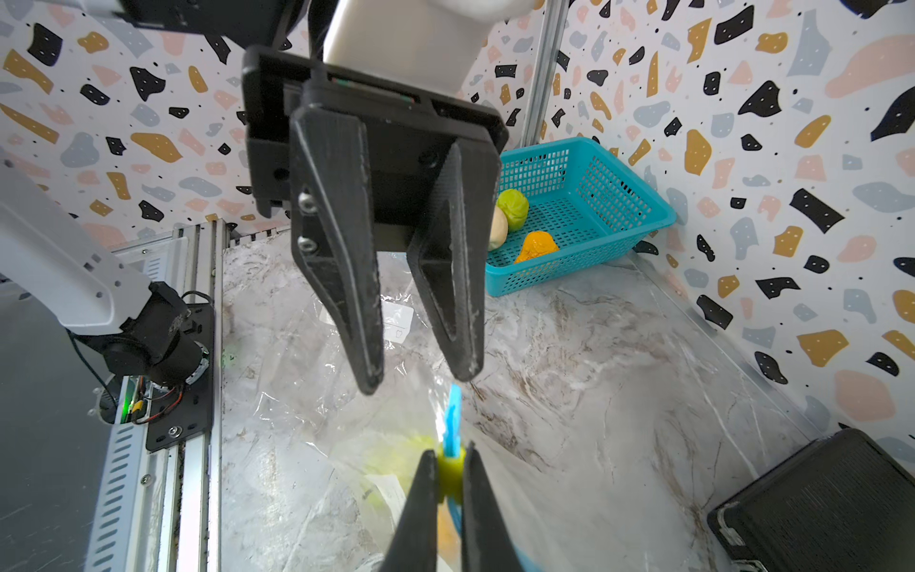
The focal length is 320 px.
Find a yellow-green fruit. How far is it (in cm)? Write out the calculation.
Pixel: (513, 203)
Opposite edges: (506, 190), (523, 225)
Apparent size = √((523 − 506)² + (225 − 190)²) = 39 px
Physical size ≈ 6.9 cm
Distance = focal length × physical size ÷ apparent size = 320 × 6.9 ÷ 39 = 56.6 cm
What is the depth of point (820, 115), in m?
0.360
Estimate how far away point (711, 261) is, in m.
0.512
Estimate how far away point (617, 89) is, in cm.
57.1
